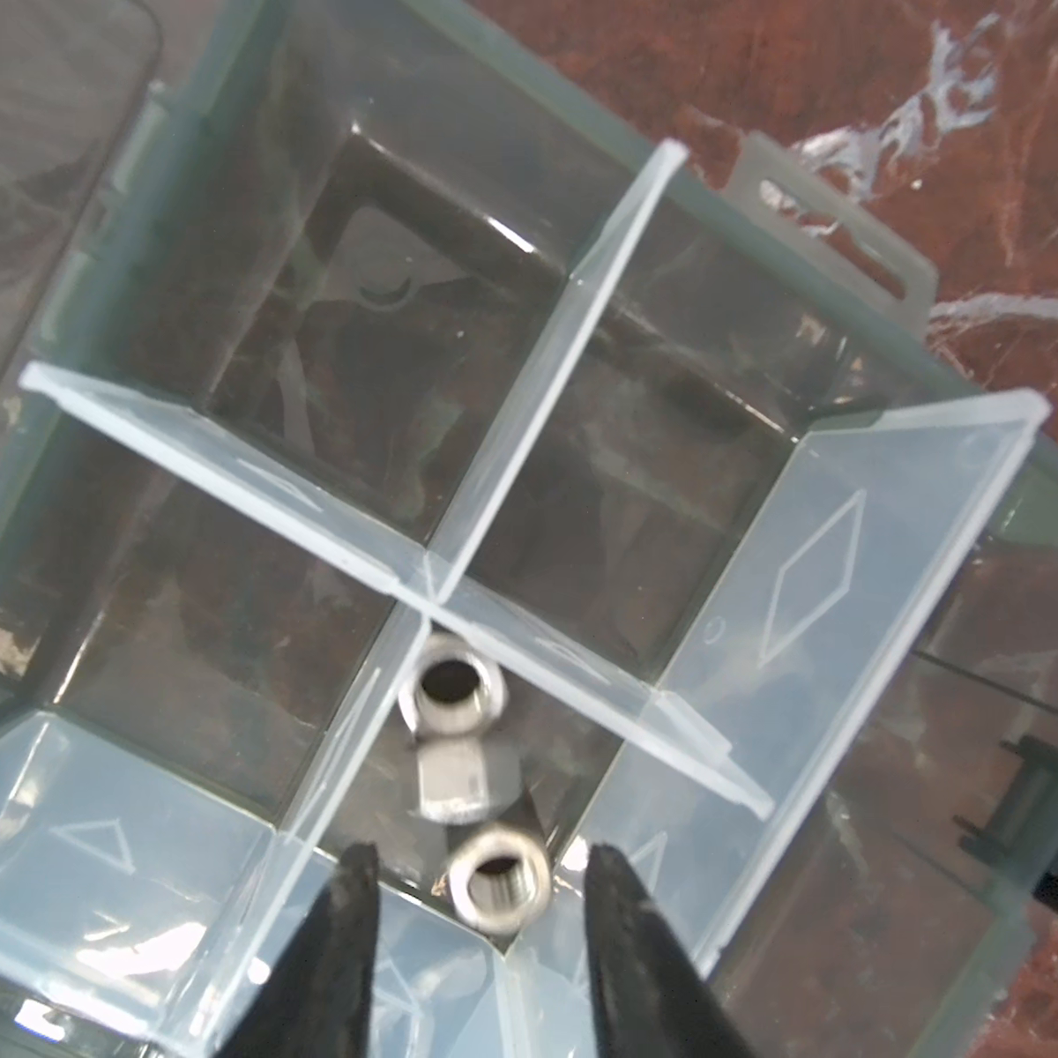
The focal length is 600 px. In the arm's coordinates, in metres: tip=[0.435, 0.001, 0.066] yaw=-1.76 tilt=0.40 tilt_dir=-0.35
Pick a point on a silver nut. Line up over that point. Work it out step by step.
Silver nut: pixel (470, 769)
Where the gripper would land: (458, 763)
Gap right in the picture ≈ 0.003 m
Gap up in the picture ≈ -0.001 m
Picture right, in the arm's axes = (cos(yaw), sin(yaw)) = (cos(-1.76), sin(-1.76)) = (-0.188, -0.982)
Picture up, in the arm's axes = (-sin(yaw), cos(yaw)) = (0.982, -0.188)
Move = gap right * picture right + gap up * picture up = 0.003 * (-0.188, -0.982) + (-0.001) * (0.982, -0.188) = (-0.002, -0.003) m
New position = tip + move = (0.435, 0.001) + (-0.002, -0.003) = (0.433, -0.002) m
Length of the move = sqrt((-0.002)^2 + (-0.003)^2) = 0.004 m
Lined up already (within 0.02 m)? 0.004 < 0.02, so yes
